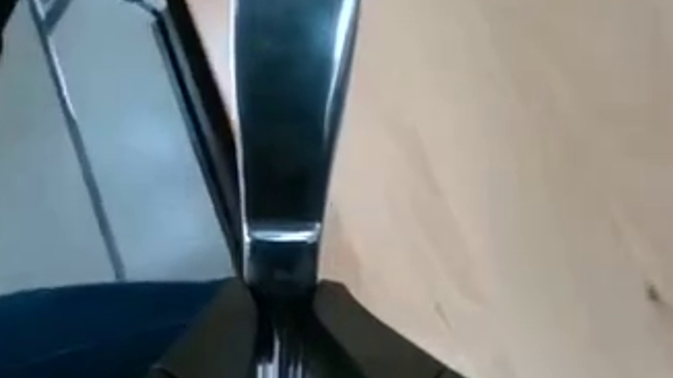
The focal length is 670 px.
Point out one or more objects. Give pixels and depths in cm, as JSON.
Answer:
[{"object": "narrow stretch", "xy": [279, 253], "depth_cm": 9.7}]

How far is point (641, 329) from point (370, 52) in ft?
0.404

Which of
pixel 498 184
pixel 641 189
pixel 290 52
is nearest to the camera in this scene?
pixel 290 52

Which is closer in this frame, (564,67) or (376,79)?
(564,67)

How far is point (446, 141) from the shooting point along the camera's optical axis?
0.764 ft

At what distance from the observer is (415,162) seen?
9.53 inches

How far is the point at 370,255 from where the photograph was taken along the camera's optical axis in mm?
263

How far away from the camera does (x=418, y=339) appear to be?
253mm

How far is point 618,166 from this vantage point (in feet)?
0.651

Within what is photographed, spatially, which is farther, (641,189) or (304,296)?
(641,189)

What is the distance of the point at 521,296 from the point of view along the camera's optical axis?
0.223 m

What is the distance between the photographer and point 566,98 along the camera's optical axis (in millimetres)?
205

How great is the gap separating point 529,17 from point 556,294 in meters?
0.082

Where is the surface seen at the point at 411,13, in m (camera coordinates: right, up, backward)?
(0.024, 0.059, -0.235)

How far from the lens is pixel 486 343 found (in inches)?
9.23

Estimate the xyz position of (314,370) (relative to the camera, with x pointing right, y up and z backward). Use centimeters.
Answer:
(-0.3, -2.5, -9.2)

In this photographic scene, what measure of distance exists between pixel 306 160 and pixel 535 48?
0.442 feet
